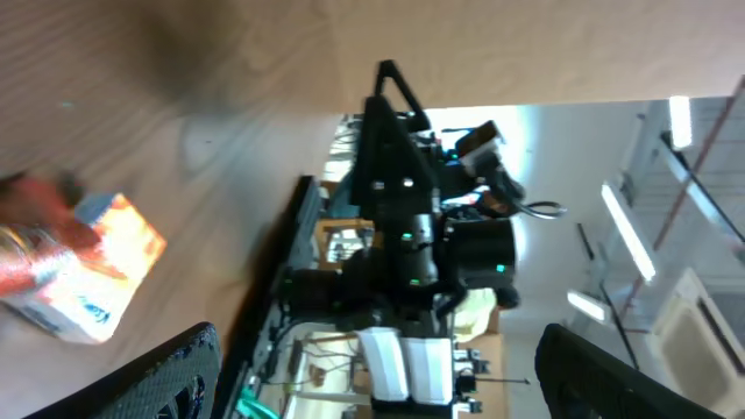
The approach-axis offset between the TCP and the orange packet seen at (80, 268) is 9.6 centimetres.
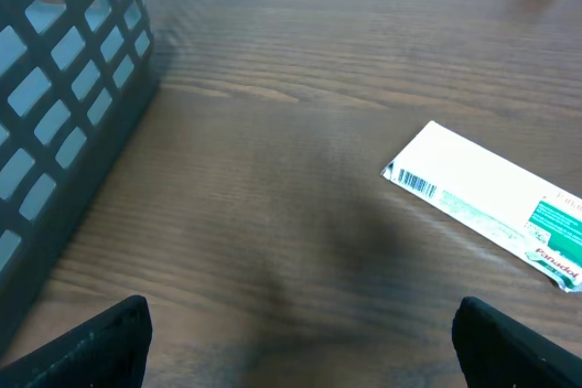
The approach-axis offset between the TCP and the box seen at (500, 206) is 11.6 centimetres.
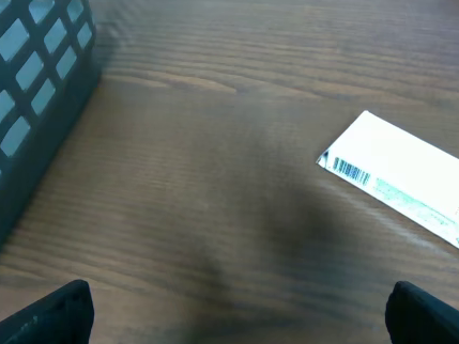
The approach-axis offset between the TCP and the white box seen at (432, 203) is 11.0 centimetres.
